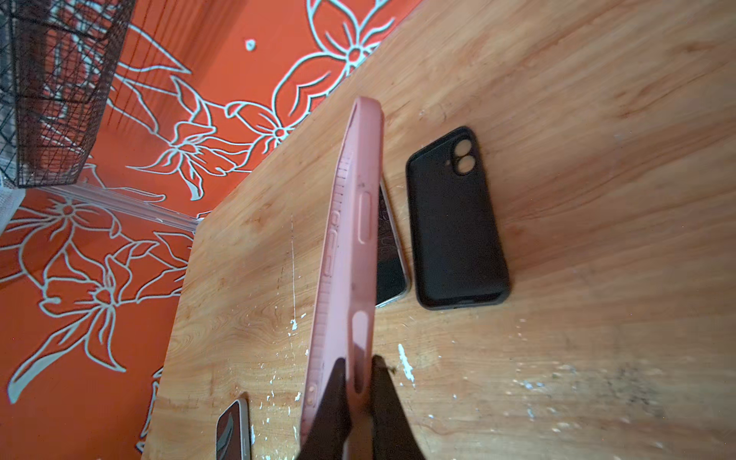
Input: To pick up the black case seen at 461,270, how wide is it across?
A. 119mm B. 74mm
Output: B. 74mm
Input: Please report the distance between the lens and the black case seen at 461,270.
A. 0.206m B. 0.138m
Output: A. 0.206m
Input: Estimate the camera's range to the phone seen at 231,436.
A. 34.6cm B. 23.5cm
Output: A. 34.6cm
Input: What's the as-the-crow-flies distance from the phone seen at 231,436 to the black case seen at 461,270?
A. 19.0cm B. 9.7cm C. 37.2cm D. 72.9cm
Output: C. 37.2cm
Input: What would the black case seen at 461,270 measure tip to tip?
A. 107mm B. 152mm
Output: B. 152mm
